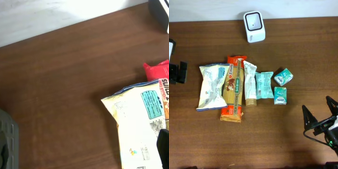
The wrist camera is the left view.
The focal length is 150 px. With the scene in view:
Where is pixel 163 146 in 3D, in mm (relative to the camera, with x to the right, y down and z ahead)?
(47, 37, 90)

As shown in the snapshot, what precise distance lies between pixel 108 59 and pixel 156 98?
0.566 feet

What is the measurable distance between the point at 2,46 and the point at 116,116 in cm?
45.2

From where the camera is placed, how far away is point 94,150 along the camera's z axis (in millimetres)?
348

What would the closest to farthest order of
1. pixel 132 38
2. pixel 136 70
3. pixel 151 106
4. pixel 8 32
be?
pixel 151 106, pixel 136 70, pixel 132 38, pixel 8 32

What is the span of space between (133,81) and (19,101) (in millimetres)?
321

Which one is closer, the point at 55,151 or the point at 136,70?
the point at 55,151

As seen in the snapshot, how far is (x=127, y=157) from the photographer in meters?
0.315

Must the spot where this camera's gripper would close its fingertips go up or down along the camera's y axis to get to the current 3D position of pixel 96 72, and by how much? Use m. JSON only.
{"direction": "up", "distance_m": 0.066}

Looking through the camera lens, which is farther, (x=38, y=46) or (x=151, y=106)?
(x=38, y=46)

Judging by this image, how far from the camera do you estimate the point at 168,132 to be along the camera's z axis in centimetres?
8.5

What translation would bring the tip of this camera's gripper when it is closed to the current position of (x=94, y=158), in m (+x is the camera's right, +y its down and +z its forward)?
(0.025, 0.133, 0.246)

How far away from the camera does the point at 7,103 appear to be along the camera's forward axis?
435mm

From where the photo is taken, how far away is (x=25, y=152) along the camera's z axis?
372 millimetres

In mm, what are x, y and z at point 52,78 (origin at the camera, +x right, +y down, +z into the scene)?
(-94, -18, 444)

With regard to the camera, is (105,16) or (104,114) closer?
(104,114)

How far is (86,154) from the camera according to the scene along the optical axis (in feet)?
1.142

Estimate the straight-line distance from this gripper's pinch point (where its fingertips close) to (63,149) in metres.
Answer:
0.295

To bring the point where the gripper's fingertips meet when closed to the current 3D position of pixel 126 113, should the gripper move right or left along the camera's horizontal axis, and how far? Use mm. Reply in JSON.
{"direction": "right", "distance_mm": 93}

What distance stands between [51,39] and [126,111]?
1.100 feet

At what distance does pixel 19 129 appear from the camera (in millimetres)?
397

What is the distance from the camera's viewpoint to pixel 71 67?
1.467 ft

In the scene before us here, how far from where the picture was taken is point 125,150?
0.318 m

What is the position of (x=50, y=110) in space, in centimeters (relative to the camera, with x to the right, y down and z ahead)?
(-8.9, 6.9, 40.5)

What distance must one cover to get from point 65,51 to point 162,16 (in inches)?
11.46

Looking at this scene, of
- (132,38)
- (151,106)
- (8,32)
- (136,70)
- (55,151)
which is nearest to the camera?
(151,106)

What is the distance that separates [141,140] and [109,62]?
217 mm
